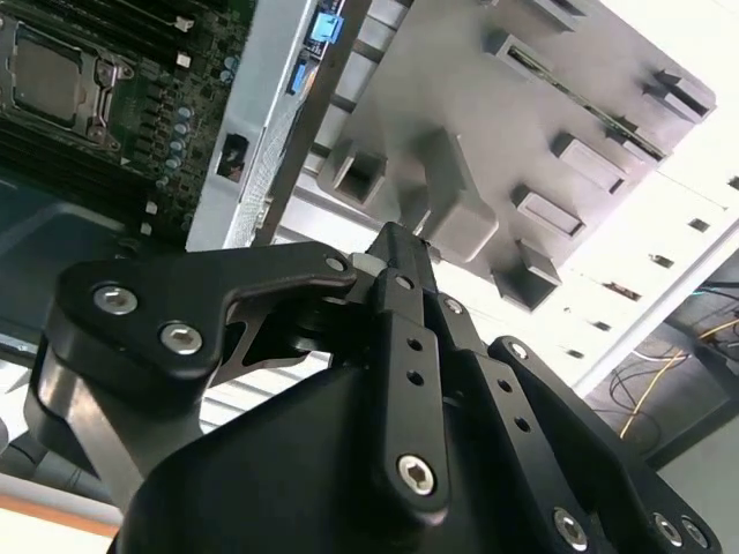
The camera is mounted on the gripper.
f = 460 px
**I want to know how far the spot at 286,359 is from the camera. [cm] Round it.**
11

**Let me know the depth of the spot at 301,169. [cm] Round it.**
35

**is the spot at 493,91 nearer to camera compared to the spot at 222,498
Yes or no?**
no

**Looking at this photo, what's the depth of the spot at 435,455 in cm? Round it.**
7

